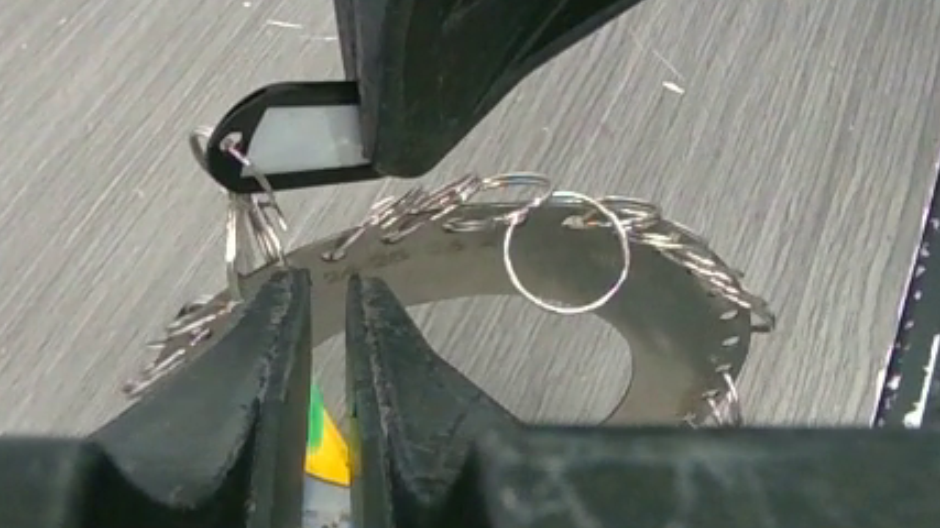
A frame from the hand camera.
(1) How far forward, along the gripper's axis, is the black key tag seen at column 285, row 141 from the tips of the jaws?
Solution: That'd be 2.0 centimeters.
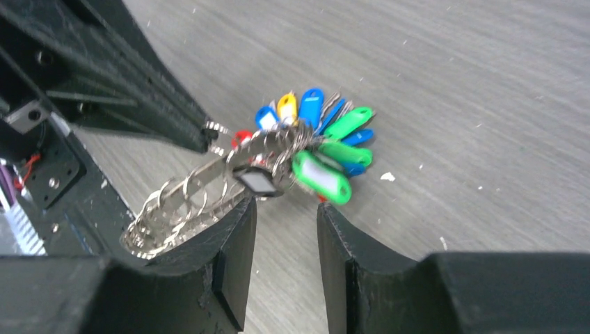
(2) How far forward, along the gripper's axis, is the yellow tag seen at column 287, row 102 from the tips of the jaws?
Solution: That'd be 15.1 centimeters.
